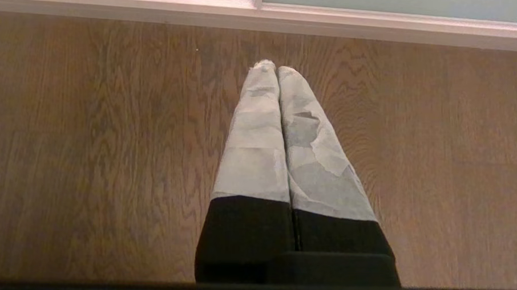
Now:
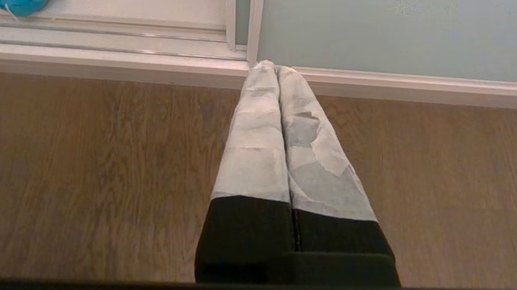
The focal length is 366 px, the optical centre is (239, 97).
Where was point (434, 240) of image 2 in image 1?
[445, 195]
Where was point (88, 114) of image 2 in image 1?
[74, 58]
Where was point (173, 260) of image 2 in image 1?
[172, 214]
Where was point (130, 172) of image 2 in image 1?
[124, 123]
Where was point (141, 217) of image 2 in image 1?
[137, 171]
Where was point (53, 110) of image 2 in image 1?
[34, 54]
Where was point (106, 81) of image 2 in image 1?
[92, 20]
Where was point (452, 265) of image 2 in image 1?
[460, 220]
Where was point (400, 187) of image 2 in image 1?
[414, 139]
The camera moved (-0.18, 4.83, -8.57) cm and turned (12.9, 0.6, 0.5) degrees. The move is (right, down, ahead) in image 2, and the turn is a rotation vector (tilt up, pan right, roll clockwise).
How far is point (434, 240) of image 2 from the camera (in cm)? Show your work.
In image 1: (445, 195)
Lens distortion: small
Corrected for the turn = (445, 195) rotated by (-12.9, -0.6, -0.5) degrees = (460, 288)
Parallax in y = 288 - 240 = 48 px
Pixels from centre = 288 - 97 = 191 px
Depth = (focal length · move down - pixels from centre · move ahead) / parallax = (366 · 4.83 - 191 · (-8.57)) / 48 = (1767.78 - (-1636.87)) / 48 = 3404.65 / 48 = 70.9 cm
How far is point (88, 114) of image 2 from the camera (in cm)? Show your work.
In image 1: (74, 58)
Lens distortion: small
Corrected for the turn = (74, 58) rotated by (-12.9, -0.6, -0.5) degrees = (69, 142)
Parallax in y = 142 - 114 = 28 px
Pixels from centre = 142 - 97 = 45 px
Depth = (focal length · move down - pixels from centre · move ahead) / parallax = (366 · 4.83 - 45 · (-8.57)) / 28 = (1767.78 - (-385.65)) / 28 = 2153.43 / 28 = 76.9 cm
